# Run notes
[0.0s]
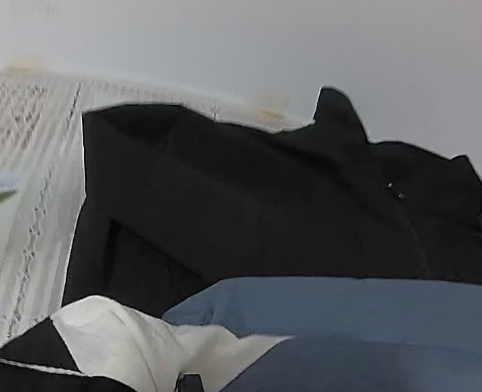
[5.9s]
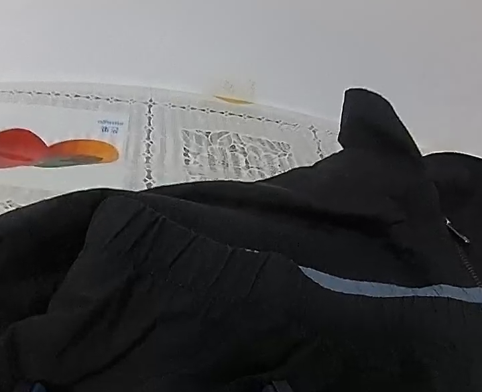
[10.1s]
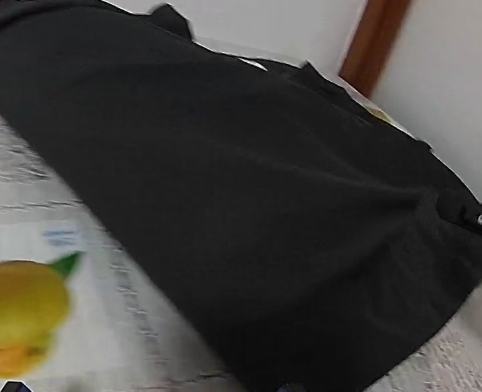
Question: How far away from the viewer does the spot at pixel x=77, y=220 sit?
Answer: roughly 19.8 cm

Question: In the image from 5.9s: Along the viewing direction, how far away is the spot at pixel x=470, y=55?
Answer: roughly 33.2 cm

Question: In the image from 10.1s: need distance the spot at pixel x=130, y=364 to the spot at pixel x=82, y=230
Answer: roughly 7.7 cm

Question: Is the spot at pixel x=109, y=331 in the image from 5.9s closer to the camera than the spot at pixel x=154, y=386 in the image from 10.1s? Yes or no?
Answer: yes

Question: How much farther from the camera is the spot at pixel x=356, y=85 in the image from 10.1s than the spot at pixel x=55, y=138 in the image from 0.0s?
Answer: 50.4 cm

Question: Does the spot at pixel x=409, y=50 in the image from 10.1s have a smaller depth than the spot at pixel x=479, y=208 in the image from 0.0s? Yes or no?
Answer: no

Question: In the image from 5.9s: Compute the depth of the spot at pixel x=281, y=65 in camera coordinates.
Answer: roughly 32.2 cm

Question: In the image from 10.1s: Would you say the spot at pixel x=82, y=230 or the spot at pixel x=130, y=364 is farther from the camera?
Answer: the spot at pixel x=82, y=230

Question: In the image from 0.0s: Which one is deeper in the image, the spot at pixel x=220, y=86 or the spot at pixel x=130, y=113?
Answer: the spot at pixel x=220, y=86

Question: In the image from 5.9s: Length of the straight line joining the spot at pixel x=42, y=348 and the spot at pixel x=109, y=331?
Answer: roughly 2.1 cm

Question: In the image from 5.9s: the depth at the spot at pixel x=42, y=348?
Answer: roughly 10.3 cm

